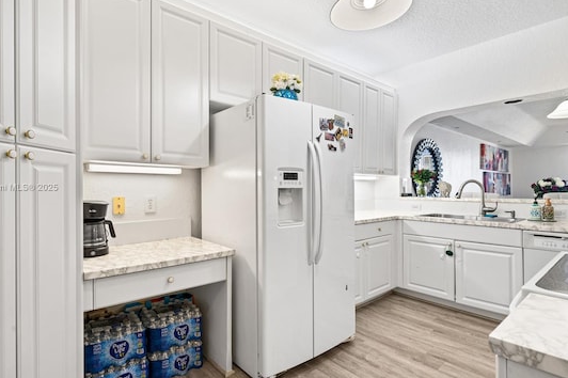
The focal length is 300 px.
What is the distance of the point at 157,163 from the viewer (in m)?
1.91

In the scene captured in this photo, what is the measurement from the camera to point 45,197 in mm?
1130

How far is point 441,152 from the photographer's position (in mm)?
5001

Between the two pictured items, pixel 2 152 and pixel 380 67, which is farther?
pixel 380 67

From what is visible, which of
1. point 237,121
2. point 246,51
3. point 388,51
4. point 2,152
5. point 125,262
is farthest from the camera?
point 388,51

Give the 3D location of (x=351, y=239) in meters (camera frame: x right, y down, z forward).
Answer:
(0.50, 0.38, 2.33)

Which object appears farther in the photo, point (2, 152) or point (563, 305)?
point (2, 152)

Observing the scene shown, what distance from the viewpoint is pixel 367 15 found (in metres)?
1.80

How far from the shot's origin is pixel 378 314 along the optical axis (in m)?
2.92

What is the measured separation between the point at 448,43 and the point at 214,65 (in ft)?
8.32

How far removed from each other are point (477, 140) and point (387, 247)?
3.98m

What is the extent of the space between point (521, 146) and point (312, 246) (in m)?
6.49

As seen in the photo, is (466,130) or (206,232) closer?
(206,232)

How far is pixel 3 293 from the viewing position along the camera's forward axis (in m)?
0.97

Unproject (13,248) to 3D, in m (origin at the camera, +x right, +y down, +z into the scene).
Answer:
(-0.95, 0.21, 1.00)

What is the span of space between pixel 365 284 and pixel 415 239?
765 mm

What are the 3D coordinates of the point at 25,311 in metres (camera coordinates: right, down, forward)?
(-0.94, 0.45, 1.04)

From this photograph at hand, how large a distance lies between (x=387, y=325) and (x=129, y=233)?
2236 mm

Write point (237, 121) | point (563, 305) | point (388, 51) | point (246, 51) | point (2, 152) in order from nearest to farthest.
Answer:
point (563, 305)
point (2, 152)
point (237, 121)
point (246, 51)
point (388, 51)

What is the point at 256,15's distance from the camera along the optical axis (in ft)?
8.59

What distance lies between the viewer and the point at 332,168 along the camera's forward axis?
216cm

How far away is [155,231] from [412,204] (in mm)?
3036

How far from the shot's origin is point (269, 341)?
1791mm
